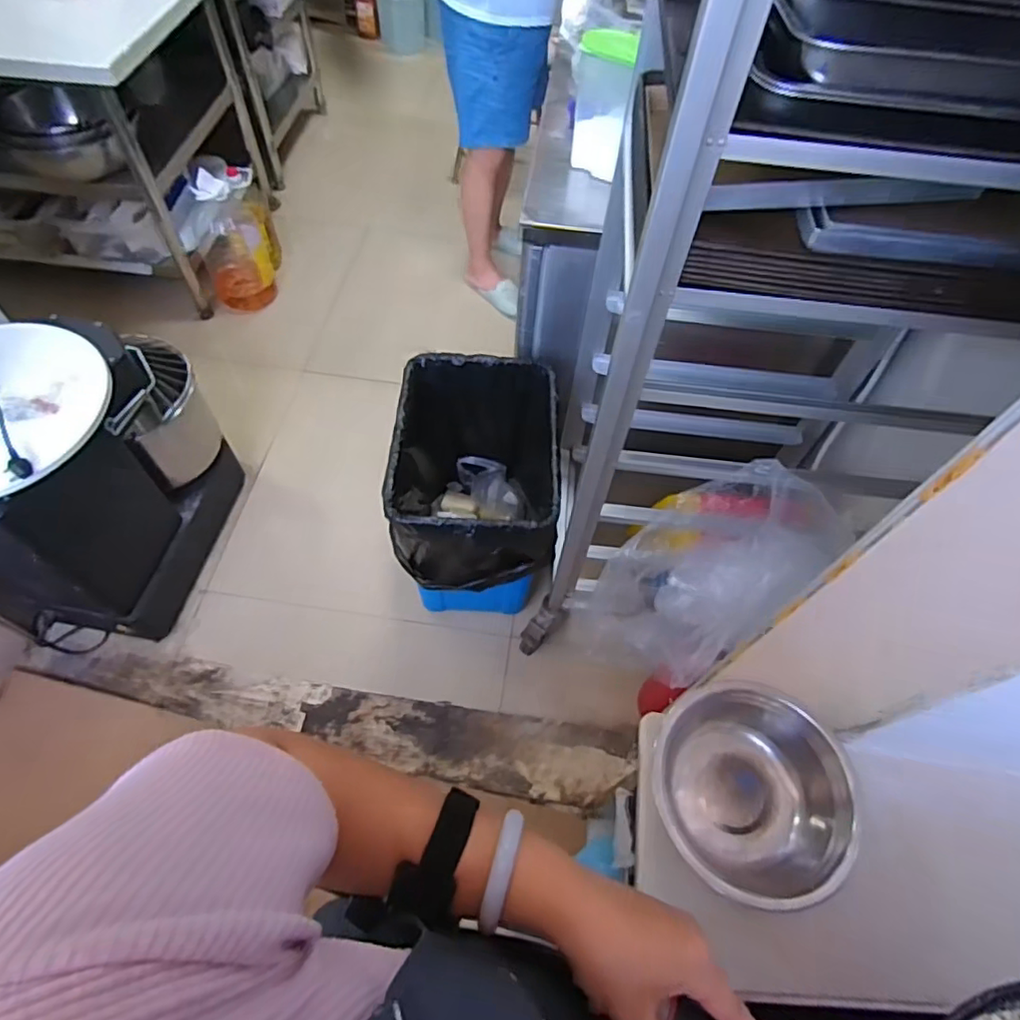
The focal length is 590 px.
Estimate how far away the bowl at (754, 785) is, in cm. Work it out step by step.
Edge pixels: (757, 688), (758, 908)
True size ≈ 20.5 cm
Apparent size = √((758 - 757)² + (908 - 688)²) = 220 px
Depth = focal length · true size / apparent size = 590 · 20.5 / 220 = 55.0 cm
